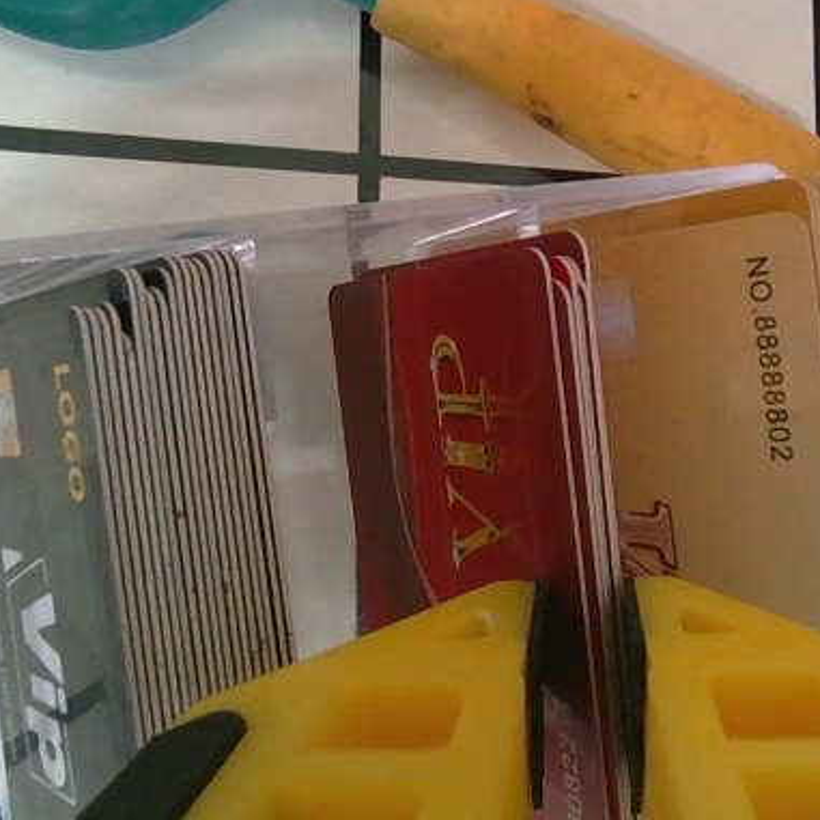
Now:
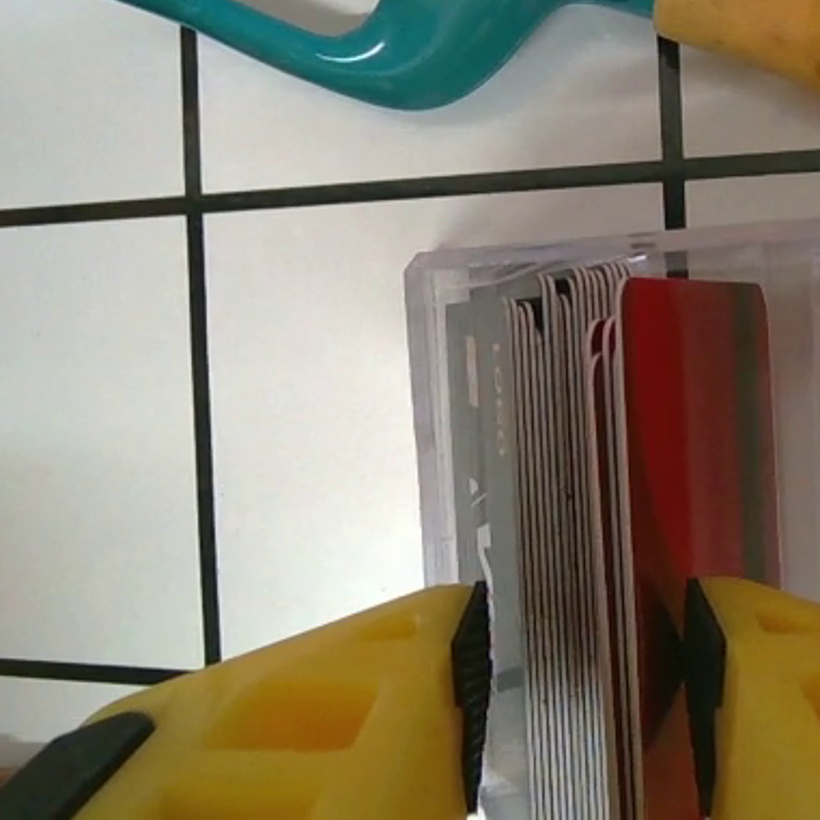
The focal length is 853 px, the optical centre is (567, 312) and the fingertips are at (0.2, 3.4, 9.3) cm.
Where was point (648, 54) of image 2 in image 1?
[351, 48]
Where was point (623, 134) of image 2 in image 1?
[317, 122]
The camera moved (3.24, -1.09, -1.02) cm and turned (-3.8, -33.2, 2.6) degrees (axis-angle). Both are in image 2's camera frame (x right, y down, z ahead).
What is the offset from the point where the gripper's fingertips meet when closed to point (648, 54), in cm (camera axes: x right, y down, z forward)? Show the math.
In image 1: (351, 48)
Lens distortion: small
Corrected for the turn = (351, 48) rotated by (3.8, 33.2, -2.6) degrees = (847, -24)
Parallax in x = 847 − 648 = 199 px
Pixels from centre = 847 − 567 = 280 px
Depth = (focal length × move right − pixels from centre × move ahead) ÷ parallax = (853 × 3.24 − 280 × (-1.02)) ÷ 199 = (2763.72 − (-285.6)) ÷ 199 = 3049.32 ÷ 199 = 15.3 cm
Right of the camera = (x − centre x) × depth ÷ focal length = (648 − 567) × 15.3 ÷ 853 = 1.5 cm
Down from the camera = (y − centre y) × depth ÷ focal length = (54 − 312) × 15.3 ÷ 853 = -4.6 cm
From the fingertips = (right, down, depth) − fingertips = (1.5, -4.6, 15.3) − (0.2, 3.4, 9.3) = (1.3, -8.0, 6.0) cm
Would the fingertips close on that exact spot? no
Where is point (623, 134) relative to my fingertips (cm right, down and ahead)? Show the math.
In image 1: (317, 122)
Lens distortion: small
Corrected for the turn = (317, 122) rotated by (3.8, 33.2, -2.6) degrees = (816, 60)
Parallax in x = 816 − 623 = 193 px
Pixels from centre = 816 − 567 = 249 px
Depth = (focal length × move right − pixels from centre × move ahead) ÷ parallax = (853 × 3.24 − 249 × (-1.02)) ÷ 193 = (2763.72 − (-253.98)) ÷ 193 = 3017.7 ÷ 193 = 15.6 cm
Right of the camera = (x − centre x) × depth ÷ focal length = (623 − 567) × 15.6 ÷ 853 = 1.0 cm
Down from the camera = (y − centre y) × depth ÷ focal length = (134 − 312) × 15.6 ÷ 853 = -3.3 cm
From the fingertips = (right, down, depth) − fingertips = (1.0, -3.3, 15.6) − (0.2, 3.4, 9.3) = (0.8, -6.7, 6.3) cm
Would the fingertips close on that exact spot? no
